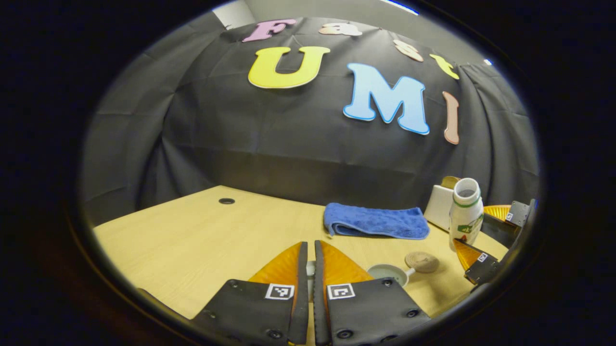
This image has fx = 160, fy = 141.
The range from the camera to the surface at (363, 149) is 0.621 meters.
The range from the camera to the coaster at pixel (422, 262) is 0.237 meters.
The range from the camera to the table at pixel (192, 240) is 0.234 meters.
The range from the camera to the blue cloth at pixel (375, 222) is 0.438 meters.
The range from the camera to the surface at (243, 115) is 0.620 meters.
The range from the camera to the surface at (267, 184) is 0.689 meters.
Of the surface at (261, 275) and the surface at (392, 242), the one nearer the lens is the surface at (261, 275).
